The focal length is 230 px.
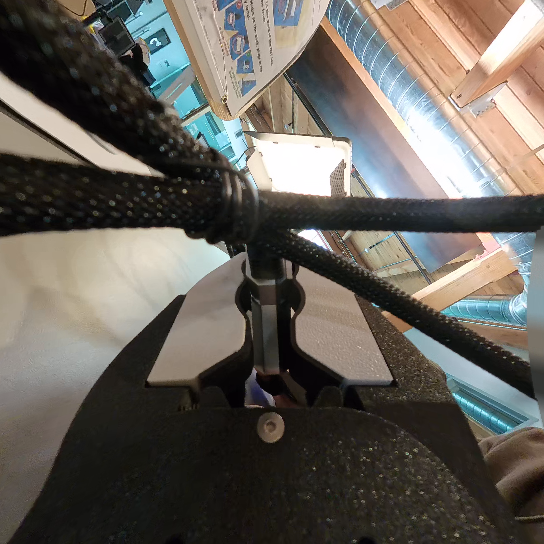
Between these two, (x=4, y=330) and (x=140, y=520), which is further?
(x=4, y=330)

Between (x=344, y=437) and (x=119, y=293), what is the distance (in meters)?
0.162

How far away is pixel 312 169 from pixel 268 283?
621 mm

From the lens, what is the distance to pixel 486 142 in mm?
1869

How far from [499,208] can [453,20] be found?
301.2cm

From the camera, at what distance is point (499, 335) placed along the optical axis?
2.910m

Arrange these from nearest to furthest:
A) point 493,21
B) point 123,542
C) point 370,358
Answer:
point 123,542
point 370,358
point 493,21

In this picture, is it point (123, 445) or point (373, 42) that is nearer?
point (123, 445)

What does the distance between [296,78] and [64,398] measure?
3.438 metres

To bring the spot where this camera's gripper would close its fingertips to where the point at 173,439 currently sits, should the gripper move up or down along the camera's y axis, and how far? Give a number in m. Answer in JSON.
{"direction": "down", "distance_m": 0.045}

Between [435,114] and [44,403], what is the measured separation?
7.227ft

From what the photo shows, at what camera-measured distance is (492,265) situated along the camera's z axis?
1783 millimetres

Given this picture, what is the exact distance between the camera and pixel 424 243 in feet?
6.829

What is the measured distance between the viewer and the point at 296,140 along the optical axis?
569 millimetres

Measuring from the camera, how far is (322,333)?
0.250ft

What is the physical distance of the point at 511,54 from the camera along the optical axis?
1.396 metres

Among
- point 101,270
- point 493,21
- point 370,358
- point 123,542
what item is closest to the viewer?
point 123,542

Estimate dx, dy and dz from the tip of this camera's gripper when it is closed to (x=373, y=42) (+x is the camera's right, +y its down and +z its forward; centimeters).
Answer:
(74.4, -167.3, 152.7)

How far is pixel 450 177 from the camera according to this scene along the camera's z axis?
1.632 metres

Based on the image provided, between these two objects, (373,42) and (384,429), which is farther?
(373,42)

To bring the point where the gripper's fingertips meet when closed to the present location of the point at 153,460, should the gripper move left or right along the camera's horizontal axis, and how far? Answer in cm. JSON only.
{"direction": "left", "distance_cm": 2.3}

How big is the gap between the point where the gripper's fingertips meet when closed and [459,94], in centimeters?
250.0

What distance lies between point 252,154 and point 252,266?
64.5 centimetres

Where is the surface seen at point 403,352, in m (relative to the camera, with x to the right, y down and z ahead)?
(0.041, 0.025, 0.070)

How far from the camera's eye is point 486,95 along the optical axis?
1793 mm

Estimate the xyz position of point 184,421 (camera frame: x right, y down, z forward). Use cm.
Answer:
(-1.9, 3.3, 5.1)

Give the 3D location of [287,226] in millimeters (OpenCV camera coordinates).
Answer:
(4, -13, 65)
